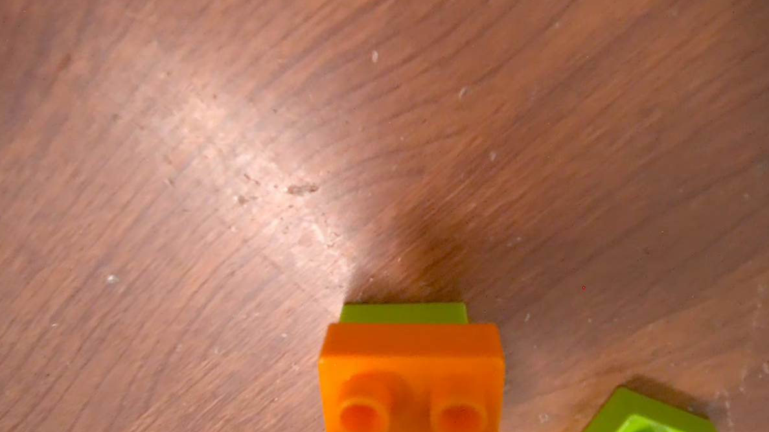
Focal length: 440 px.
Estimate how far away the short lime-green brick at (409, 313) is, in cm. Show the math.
True size ≈ 3.2 cm
Edges: (341, 313), (467, 313)
Size in the image = 467 - 341 = 126 px
Distance from the camera = focal length · true size / size in the image = 440 · 3.2 / 126 = 11.2 cm
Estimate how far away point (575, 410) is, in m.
0.125
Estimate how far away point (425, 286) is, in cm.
11.0
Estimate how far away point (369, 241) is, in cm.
10.5
